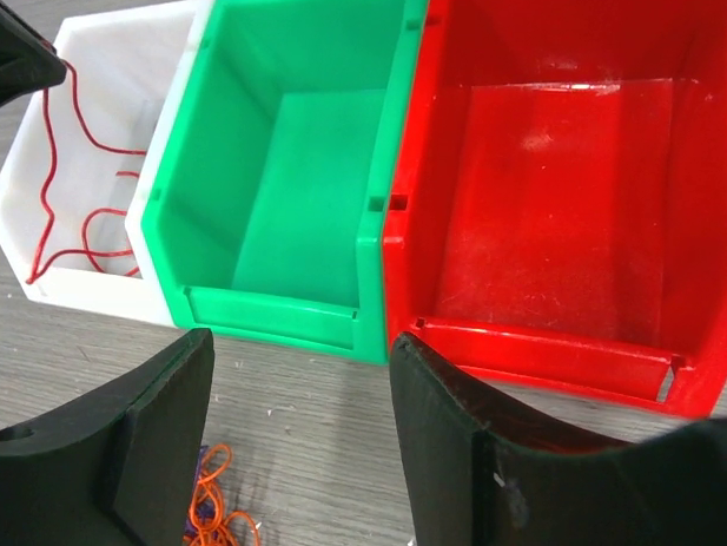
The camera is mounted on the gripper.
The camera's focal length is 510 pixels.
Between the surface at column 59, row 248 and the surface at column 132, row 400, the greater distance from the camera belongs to the surface at column 59, row 248.
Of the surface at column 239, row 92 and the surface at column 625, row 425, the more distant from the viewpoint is the surface at column 239, row 92.
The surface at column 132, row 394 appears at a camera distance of 9 centimeters.
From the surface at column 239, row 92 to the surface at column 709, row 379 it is 26 centimeters.
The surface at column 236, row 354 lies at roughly 29 centimeters from the camera.
